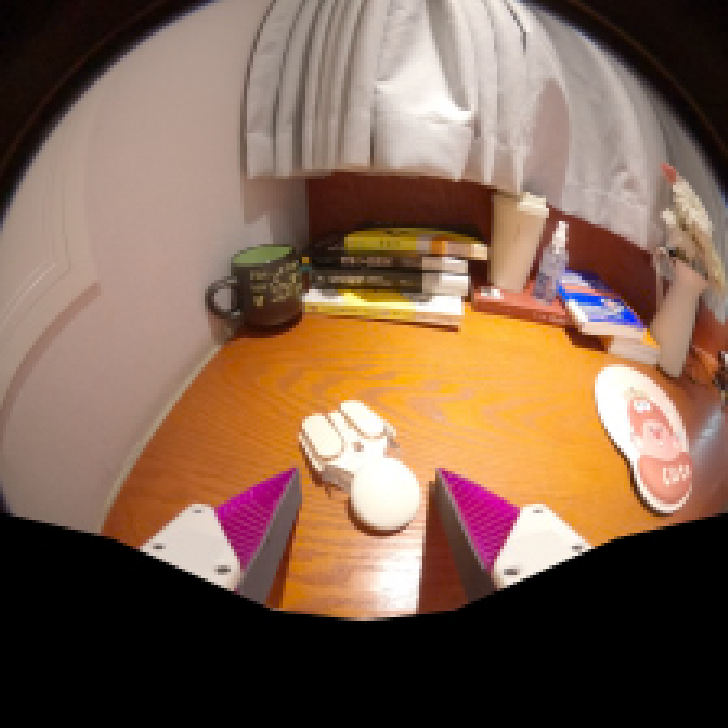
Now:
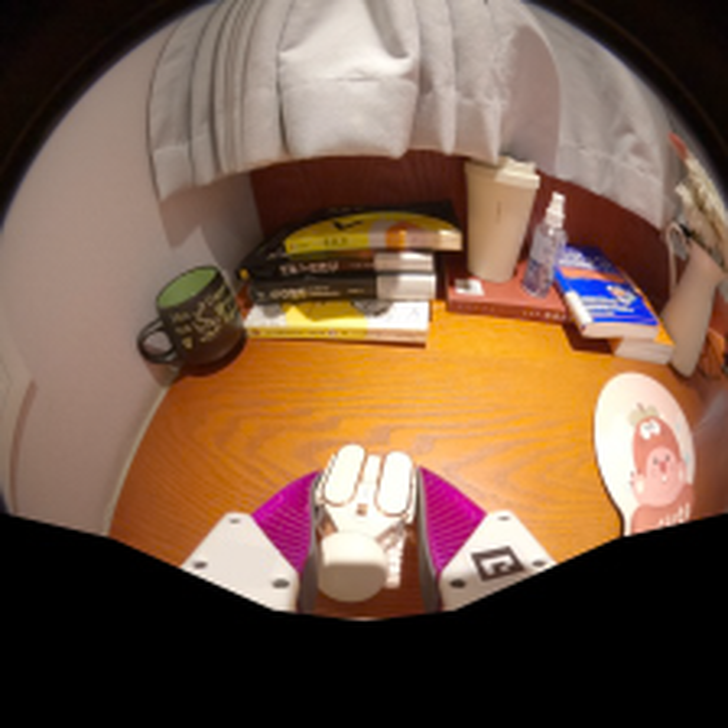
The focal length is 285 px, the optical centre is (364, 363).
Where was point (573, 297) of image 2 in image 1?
[573, 304]
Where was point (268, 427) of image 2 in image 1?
[331, 376]
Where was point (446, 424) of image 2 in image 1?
[481, 381]
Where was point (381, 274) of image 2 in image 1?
[426, 272]
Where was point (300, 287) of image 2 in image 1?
[358, 275]
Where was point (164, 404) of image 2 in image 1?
[217, 357]
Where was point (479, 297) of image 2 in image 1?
[498, 300]
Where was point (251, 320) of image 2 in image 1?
[310, 297]
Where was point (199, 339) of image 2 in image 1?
[271, 299]
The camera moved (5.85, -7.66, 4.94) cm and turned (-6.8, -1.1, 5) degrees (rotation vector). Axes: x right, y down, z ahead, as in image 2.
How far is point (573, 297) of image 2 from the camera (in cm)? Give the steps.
Match in image 1: (573, 304)
Lens distortion: too large to triangulate
Estimated depth ≈ 27.1 cm
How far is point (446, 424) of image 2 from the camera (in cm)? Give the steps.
Match in image 1: (481, 381)
Lens distortion: small
With the camera's turn undone = (481, 381) rotated by (6.8, 1.1, -5) degrees = (487, 337)
Shift in y = 337 - 424 = -87 px
Pixels from centre = 337 - 363 = -26 px
Depth = (focal length * move down - pixels from centre * move ahead) / shift = (285 * (-7.66) - (-26) * 4.94) / (-87) = (-2183.1 - (-128.44)) / (-87) = -2054.66 / (-87) = 23.6 cm
